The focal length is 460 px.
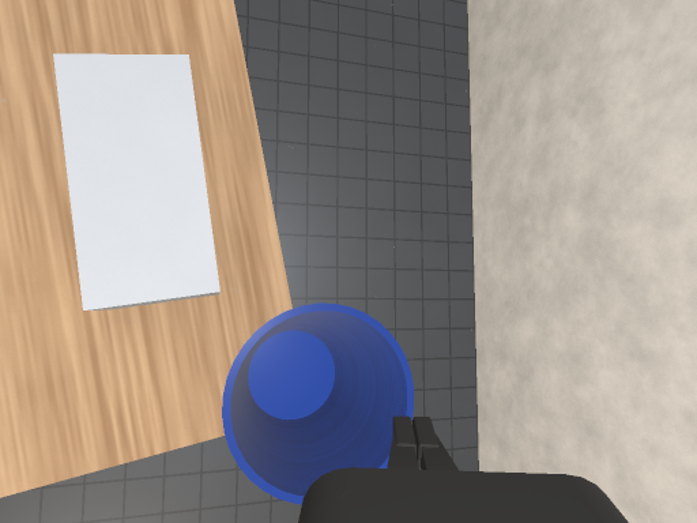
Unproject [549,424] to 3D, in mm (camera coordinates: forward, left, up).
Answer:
(681, -295, -239)

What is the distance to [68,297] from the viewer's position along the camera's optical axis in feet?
0.741

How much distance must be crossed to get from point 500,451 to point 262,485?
2.400 feet

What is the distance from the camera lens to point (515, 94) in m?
0.782

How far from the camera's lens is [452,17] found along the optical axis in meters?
0.302

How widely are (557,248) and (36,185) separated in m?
0.641

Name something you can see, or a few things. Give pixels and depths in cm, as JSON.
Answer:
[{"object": "block", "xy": [135, 179], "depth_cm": 19.1}, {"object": "cup", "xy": [315, 398], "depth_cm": 25.1}]

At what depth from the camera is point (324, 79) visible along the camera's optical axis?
27.4 centimetres

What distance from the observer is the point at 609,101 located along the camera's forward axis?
593 millimetres

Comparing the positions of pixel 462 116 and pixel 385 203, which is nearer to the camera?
pixel 385 203

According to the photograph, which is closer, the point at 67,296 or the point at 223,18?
the point at 67,296

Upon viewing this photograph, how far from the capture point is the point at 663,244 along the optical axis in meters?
0.515

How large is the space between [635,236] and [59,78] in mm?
586

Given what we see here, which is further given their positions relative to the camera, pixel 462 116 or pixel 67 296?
pixel 462 116

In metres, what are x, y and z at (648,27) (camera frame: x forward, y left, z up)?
(0.541, -0.351, 0.273)

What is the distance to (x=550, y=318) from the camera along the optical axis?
685 millimetres

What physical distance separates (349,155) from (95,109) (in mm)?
133

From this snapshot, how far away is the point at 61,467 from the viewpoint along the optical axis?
21.9cm
